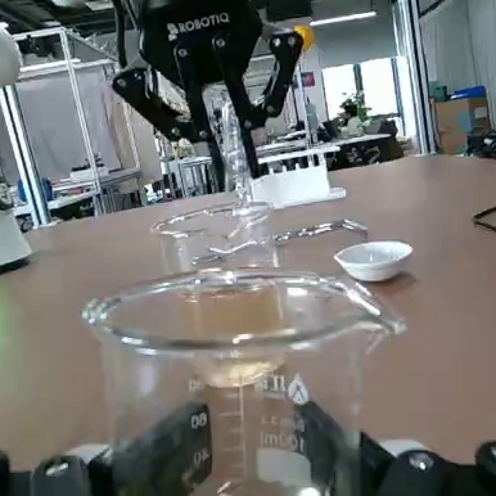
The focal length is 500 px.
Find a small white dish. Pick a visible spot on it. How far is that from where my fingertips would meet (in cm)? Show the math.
Where the fingertips would meet: pixel (258, 402), depth: about 15.6 cm
Small white dish: pixel (374, 261), depth: about 44.8 cm
Ahead = object depth - fingertip depth = 44.8 - 15.6 = 29.2 cm
Right of the fingertips: about 8.8 cm
Down from the fingertips: about -2.5 cm
Straight-line distance = sqrt(ahead^2 + right^2 + down^2) = sqrt(29.2^2 + 8.8^2 + (-2.5)^2) = 30.6 cm
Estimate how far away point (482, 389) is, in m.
0.251
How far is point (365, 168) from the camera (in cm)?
135.6
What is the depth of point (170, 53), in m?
0.299
